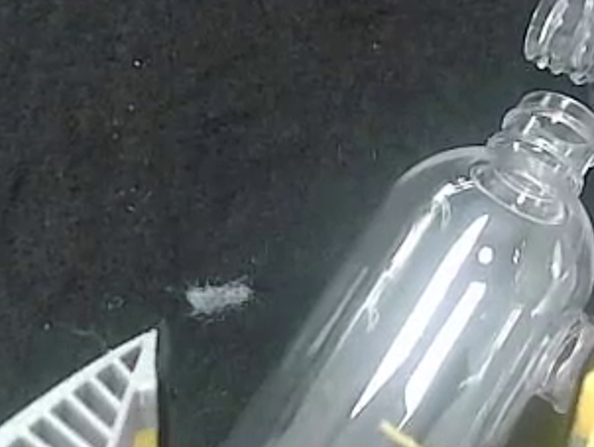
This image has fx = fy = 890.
[request] What's the z-distance of point [290, 97] from the camera, in cm? Tell me briefly.
[reply] The camera sees point [290, 97] at a depth of 18.8 cm.
[request] Which is more close to camera, point [571, 314] or point [42, 221]? Tell me briefly.
[reply] Between point [571, 314] and point [42, 221], the one closer to the camera is point [571, 314].
[request] From this vantage point, how far off is point [14, 363], in cm? Tell me briefly.
[reply] In camera coordinates, point [14, 363] has a depth of 17.0 cm.
[request] How long would a straight line from point [42, 221] to point [571, 314] be, in cm? Tell me briefly.
[reply] Point [571, 314] lies at a distance from point [42, 221] of about 10.1 cm.
